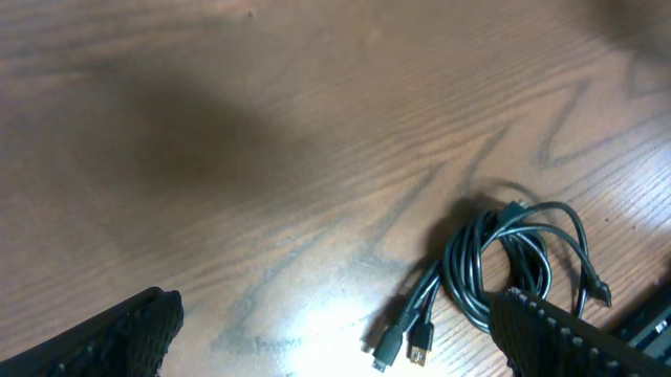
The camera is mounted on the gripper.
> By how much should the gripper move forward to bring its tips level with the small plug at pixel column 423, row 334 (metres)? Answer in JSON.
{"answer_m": 0.112}
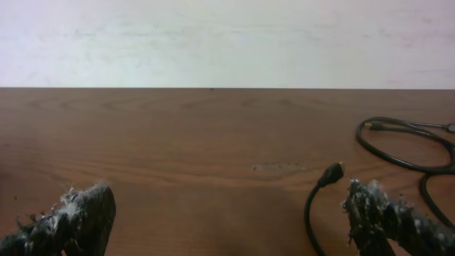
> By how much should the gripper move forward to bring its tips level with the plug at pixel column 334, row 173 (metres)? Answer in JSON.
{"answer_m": 0.198}
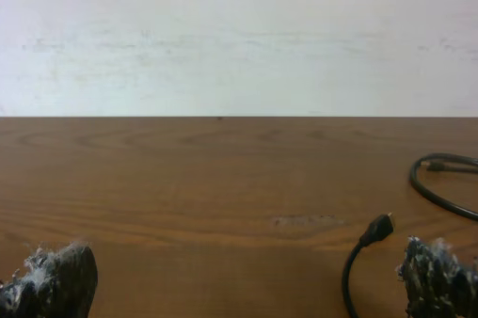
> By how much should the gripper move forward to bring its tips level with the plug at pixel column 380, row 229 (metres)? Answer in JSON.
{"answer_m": 0.200}
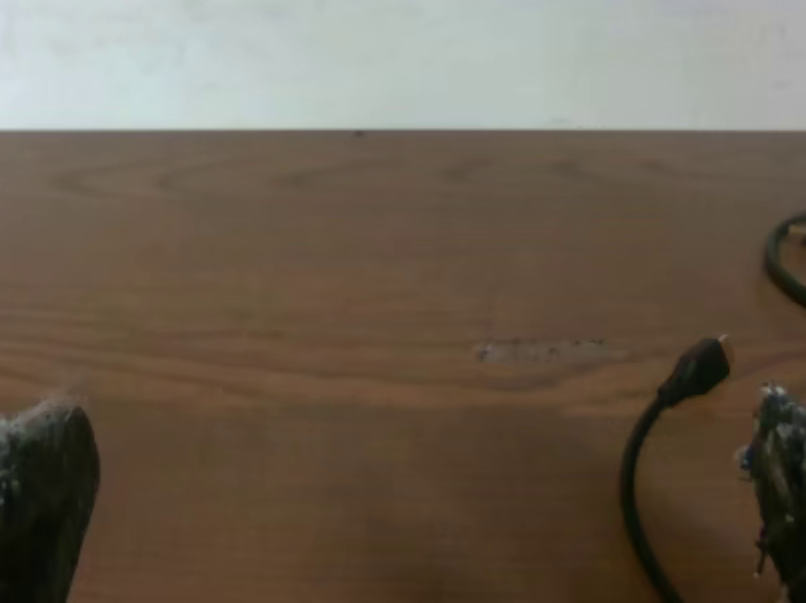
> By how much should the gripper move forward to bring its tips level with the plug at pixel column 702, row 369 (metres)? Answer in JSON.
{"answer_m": 0.199}
